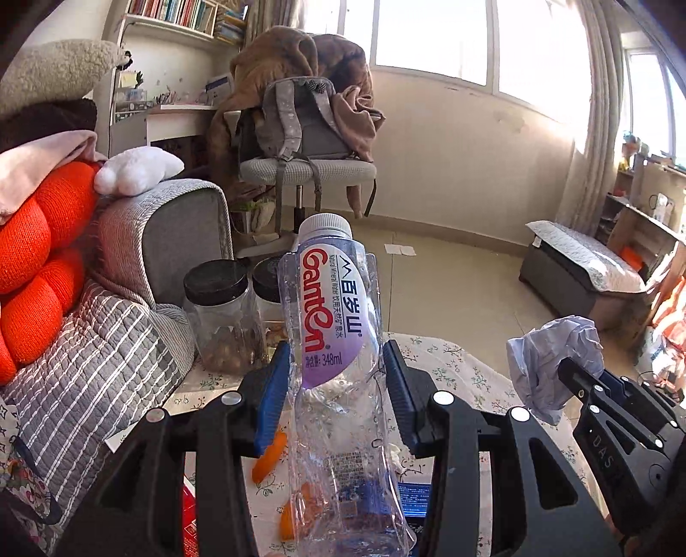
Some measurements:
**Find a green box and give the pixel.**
I can't spot any green box.

**Can you see the floral-cloth table? (Y/N)**
Y

**whether point 426,432 is farther from the viewer than point 413,69
(Y/N)**
N

